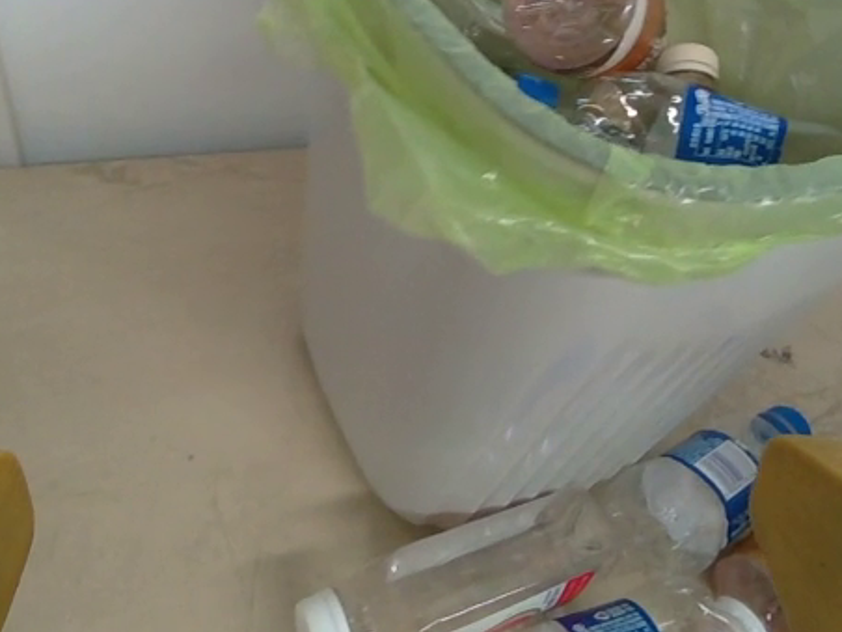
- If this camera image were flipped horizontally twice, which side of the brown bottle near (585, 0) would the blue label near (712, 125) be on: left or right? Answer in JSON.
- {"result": "right"}
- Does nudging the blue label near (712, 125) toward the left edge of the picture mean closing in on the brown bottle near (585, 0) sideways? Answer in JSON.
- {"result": "yes"}
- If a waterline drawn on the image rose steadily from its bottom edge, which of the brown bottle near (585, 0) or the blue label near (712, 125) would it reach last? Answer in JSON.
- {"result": "the brown bottle"}
